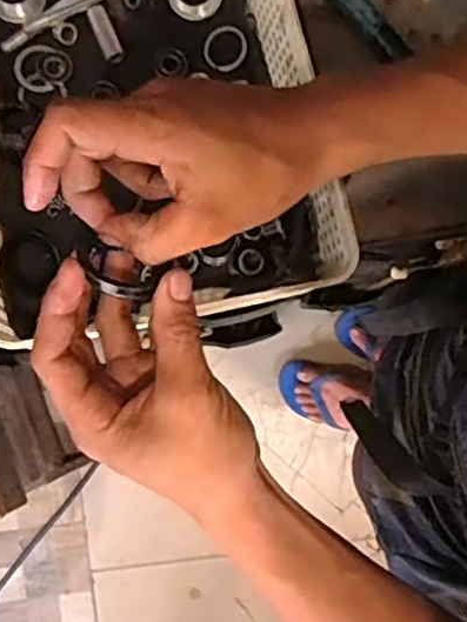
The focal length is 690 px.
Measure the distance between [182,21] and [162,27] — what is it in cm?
1.7

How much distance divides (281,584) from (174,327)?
0.463 ft

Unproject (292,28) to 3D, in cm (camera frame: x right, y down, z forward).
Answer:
(4.0, -20.0, 47.6)

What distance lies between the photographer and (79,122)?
299mm

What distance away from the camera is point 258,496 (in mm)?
356

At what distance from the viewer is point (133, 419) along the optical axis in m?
0.34

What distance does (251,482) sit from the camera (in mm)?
353

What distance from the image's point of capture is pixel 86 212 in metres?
0.35

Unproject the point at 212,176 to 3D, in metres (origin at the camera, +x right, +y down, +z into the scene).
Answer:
(-0.011, -0.063, 0.313)

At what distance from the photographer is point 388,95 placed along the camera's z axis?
1.077ft

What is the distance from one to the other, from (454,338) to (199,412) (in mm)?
216

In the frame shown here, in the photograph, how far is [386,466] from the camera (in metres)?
0.50

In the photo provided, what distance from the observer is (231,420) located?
0.34 m

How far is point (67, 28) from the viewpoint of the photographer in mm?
522

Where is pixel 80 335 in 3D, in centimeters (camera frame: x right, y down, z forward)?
(-8.2, 1.2, 36.4)

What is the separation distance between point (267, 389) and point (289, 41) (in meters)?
0.98
